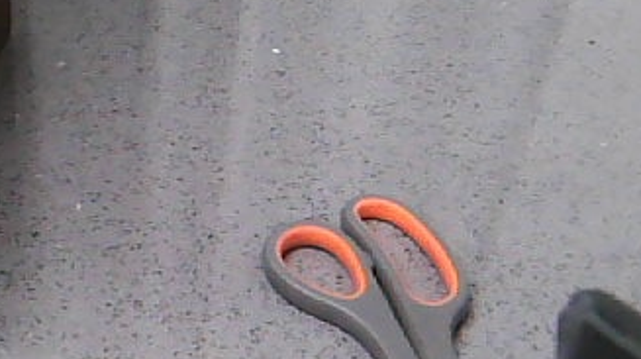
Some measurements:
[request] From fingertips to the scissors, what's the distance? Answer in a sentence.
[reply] The straight-line distance between the gripper tips and the scissors is 25.8 centimetres.
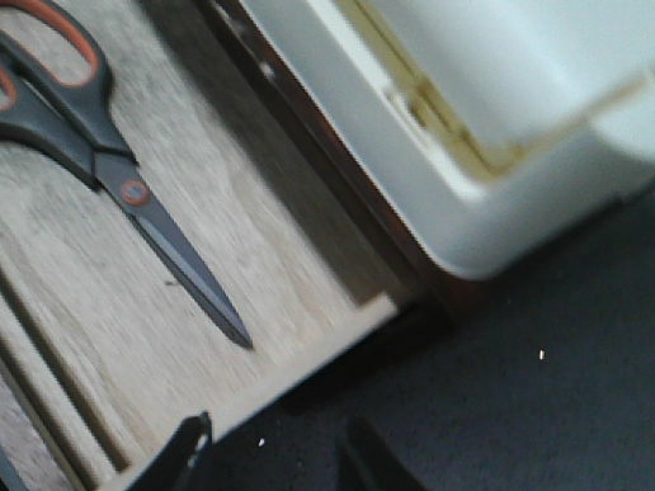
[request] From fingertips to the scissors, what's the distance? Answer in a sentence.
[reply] The straight-line distance between the gripper tips and the scissors is 19.5 centimetres.
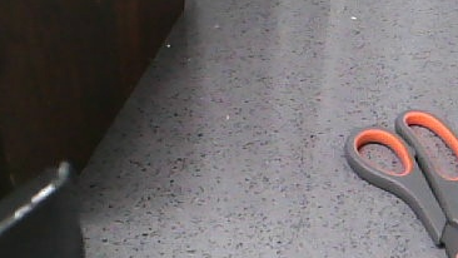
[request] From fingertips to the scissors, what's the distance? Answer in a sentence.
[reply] The straight-line distance between the gripper tips and the scissors is 25.8 centimetres.
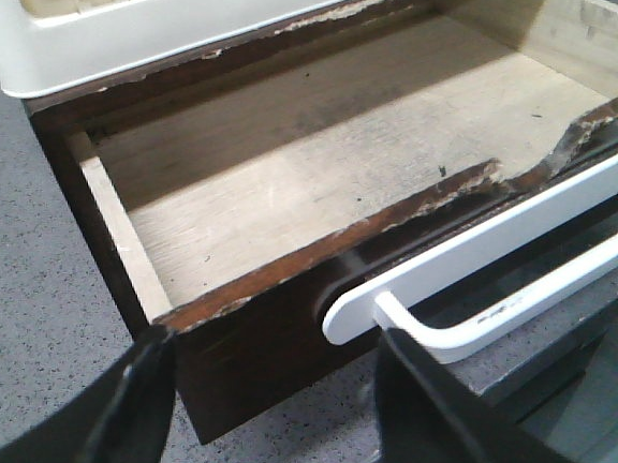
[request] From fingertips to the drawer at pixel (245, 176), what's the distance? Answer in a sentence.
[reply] The straight-line distance between the gripper tips and the drawer is 20.8 centimetres.
